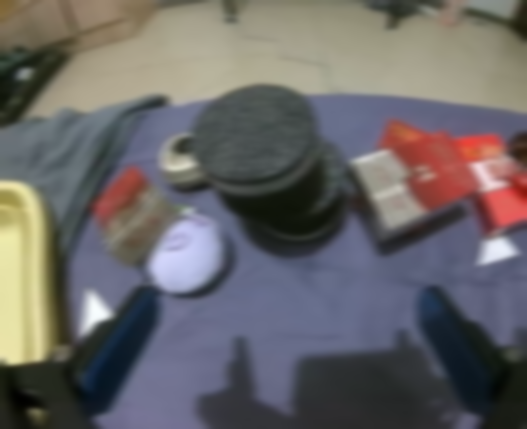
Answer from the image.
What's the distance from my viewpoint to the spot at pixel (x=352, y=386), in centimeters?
~17.3 centimeters.
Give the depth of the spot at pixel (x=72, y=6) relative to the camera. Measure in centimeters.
~115.1 centimeters.
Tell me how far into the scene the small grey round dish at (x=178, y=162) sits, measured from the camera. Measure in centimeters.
~23.9 centimeters.
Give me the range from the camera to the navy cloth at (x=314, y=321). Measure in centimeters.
~19.8 centimeters.
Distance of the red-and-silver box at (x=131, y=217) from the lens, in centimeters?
~19.6 centimeters.
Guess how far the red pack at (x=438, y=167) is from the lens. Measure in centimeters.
~18.5 centimeters.
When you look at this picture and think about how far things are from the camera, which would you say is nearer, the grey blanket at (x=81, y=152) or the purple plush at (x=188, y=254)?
The purple plush.
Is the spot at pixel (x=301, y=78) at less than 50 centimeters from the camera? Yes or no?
No.
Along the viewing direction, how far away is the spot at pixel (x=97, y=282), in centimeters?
~23.1 centimeters.
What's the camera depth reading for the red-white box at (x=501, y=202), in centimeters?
~18.6 centimeters.
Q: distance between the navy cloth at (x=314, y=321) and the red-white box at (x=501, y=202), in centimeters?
~17.4 centimeters.
